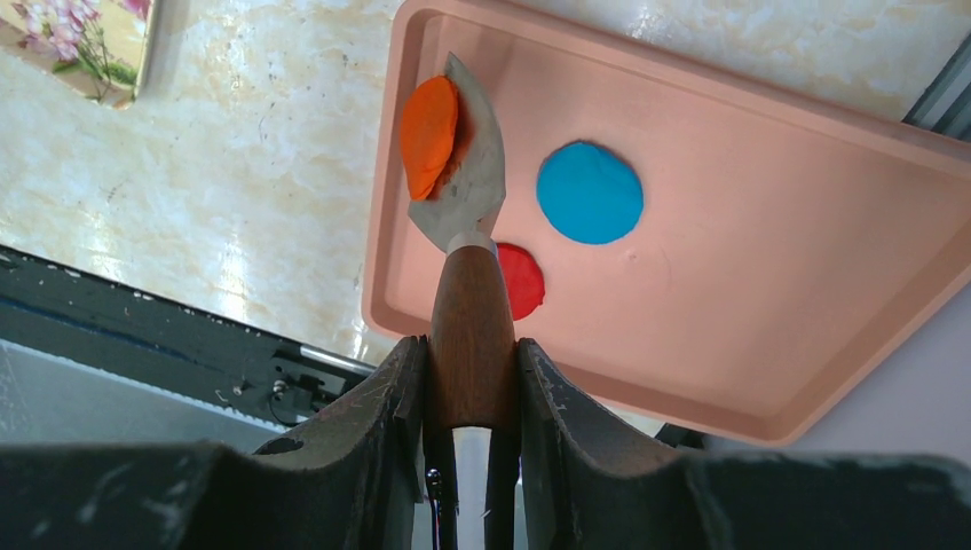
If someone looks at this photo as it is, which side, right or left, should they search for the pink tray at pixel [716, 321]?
right

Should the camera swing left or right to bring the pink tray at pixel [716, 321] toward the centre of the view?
right

